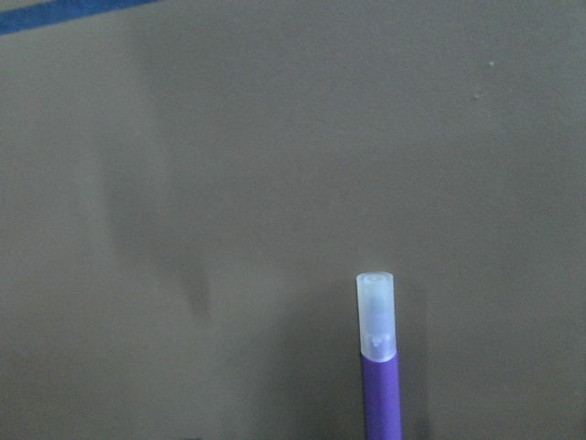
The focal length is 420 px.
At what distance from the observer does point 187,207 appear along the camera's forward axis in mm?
199

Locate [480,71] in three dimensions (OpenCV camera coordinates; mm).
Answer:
(73, -58, 166)

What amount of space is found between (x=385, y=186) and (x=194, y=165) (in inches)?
3.41

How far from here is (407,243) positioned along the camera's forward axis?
18.4 cm

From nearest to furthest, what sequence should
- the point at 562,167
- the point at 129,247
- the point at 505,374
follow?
the point at 562,167 < the point at 505,374 < the point at 129,247

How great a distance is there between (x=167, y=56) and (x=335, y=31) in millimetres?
75

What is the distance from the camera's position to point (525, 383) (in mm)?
187

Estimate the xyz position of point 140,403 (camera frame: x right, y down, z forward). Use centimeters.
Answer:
(-8.2, 9.9, 22.6)

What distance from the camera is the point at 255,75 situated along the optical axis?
18.2 cm

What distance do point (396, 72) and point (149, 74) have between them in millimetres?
108

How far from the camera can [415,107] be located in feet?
0.568

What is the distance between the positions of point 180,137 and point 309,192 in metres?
0.064

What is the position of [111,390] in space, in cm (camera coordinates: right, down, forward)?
(-9.8, 9.3, 22.7)

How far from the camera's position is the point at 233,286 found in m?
0.203

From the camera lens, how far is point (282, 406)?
0.211 meters

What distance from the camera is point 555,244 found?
174 mm

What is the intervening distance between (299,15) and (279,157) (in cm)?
5.9

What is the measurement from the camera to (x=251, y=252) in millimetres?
198

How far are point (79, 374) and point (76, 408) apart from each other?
22mm

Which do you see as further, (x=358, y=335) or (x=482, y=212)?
(x=358, y=335)

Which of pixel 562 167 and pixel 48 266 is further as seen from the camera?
pixel 48 266

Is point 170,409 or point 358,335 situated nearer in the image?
point 358,335

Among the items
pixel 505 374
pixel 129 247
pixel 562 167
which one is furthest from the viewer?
pixel 129 247
